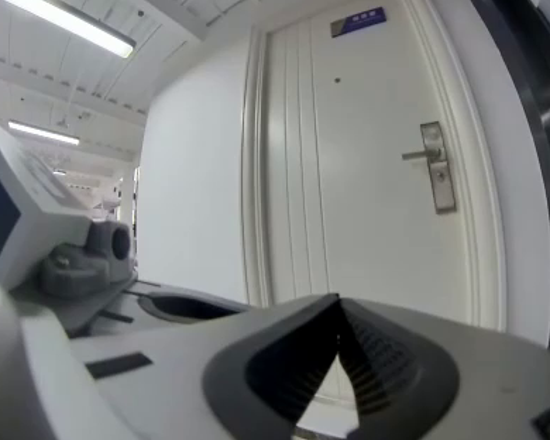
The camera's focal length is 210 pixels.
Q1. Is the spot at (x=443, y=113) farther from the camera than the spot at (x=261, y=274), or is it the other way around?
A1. the spot at (x=261, y=274)

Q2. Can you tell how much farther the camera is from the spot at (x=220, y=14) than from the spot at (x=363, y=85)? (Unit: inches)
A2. 26.5 inches

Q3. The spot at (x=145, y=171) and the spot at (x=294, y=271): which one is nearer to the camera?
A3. the spot at (x=294, y=271)

